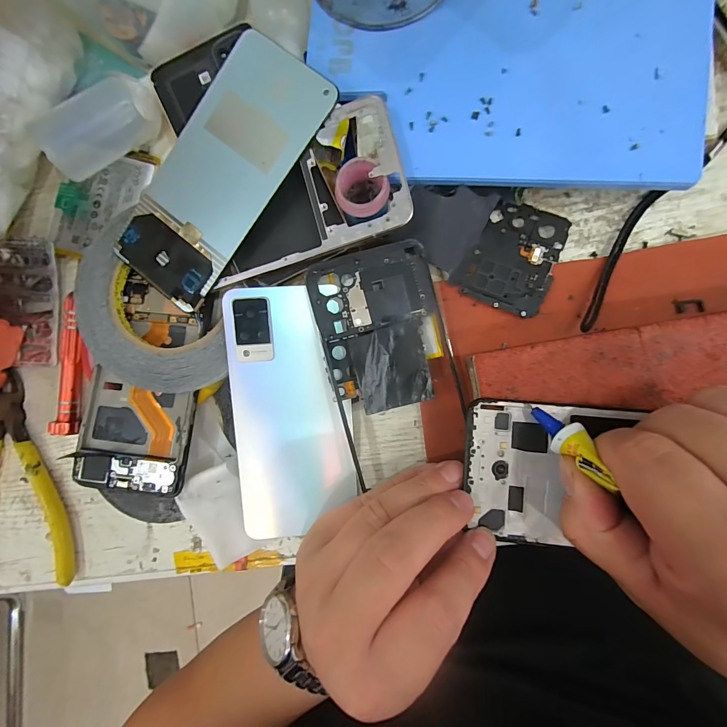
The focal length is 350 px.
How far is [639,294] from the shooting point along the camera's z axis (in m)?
0.203

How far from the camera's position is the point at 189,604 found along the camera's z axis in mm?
1050

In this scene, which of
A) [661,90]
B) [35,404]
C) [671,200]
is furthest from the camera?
[35,404]

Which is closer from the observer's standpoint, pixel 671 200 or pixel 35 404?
pixel 671 200

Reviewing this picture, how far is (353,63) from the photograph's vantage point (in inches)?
8.12

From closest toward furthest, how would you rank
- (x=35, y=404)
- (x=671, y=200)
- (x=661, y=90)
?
(x=661, y=90), (x=671, y=200), (x=35, y=404)

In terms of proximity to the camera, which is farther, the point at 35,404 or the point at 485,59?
the point at 35,404

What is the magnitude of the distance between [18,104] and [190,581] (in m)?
1.220

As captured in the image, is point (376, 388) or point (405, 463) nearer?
point (376, 388)

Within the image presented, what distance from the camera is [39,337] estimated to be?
249mm

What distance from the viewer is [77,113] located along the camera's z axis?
220 mm

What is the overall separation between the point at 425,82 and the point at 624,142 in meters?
0.114

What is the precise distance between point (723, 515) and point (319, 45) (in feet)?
0.962

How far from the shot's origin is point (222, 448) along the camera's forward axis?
234 millimetres

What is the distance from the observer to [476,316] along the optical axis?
0.697 ft

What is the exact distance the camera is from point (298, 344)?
20.9cm

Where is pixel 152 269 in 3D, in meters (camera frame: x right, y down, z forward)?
(-0.129, -0.058, 0.213)

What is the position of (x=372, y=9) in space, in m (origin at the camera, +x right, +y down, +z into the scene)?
(0.005, -0.197, 0.193)

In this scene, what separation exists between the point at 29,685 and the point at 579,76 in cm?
200.9

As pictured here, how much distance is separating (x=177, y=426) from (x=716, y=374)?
29.9cm

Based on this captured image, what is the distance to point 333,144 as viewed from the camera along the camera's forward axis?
0.207m

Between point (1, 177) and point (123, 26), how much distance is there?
12.0cm

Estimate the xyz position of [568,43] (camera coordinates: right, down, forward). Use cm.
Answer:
(11.3, -17.6, 19.1)
